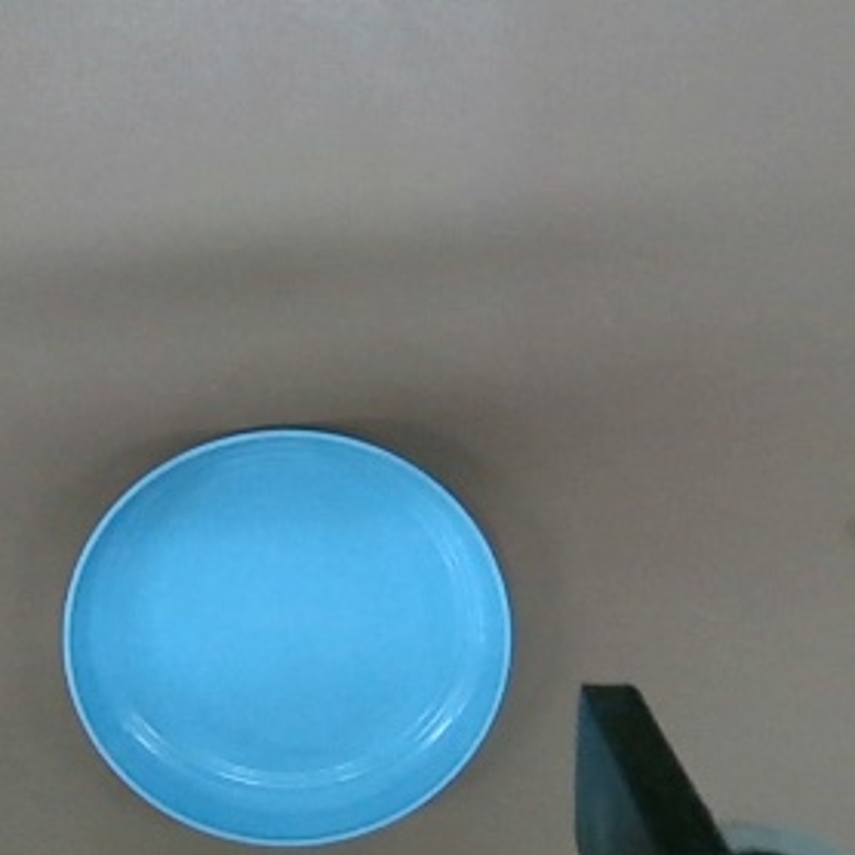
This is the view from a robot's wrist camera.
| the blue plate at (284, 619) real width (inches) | 7.7 |
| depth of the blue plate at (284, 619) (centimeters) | 54.4 |
